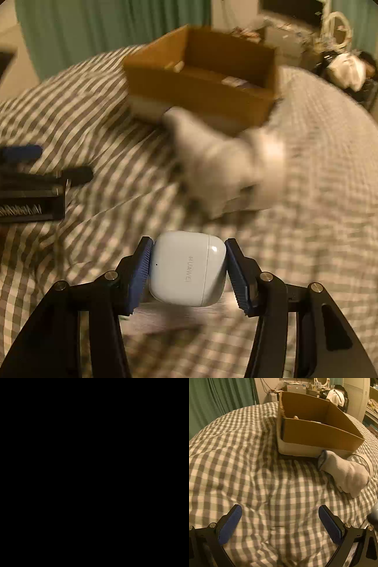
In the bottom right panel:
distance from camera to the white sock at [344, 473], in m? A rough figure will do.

Depth: 0.15 metres.

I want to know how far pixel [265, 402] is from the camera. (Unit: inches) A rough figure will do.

Its depth is about 66 inches.

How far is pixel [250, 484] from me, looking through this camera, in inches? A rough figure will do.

Looks like 6 inches.

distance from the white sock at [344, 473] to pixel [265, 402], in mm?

It's about 2274 millimetres.

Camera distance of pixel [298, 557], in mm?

Looks like 113 millimetres.

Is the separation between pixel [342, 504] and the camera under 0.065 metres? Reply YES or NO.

NO

